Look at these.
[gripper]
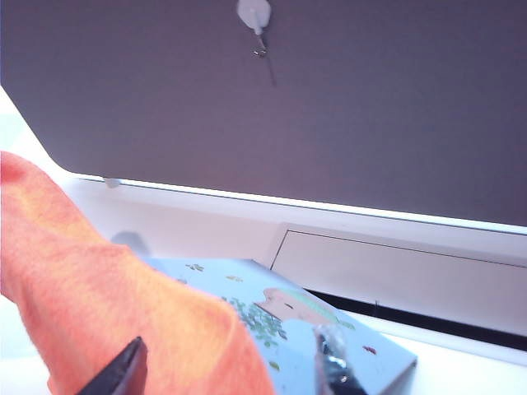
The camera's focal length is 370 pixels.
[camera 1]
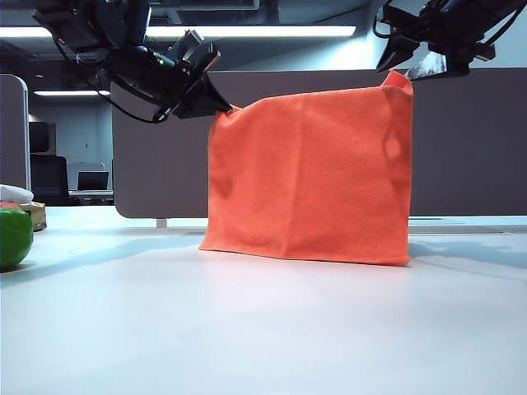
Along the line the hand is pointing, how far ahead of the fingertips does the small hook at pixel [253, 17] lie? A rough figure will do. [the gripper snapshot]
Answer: roughly 31 cm
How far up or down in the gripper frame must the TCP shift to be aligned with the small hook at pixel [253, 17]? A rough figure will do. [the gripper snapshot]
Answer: up: 4 cm
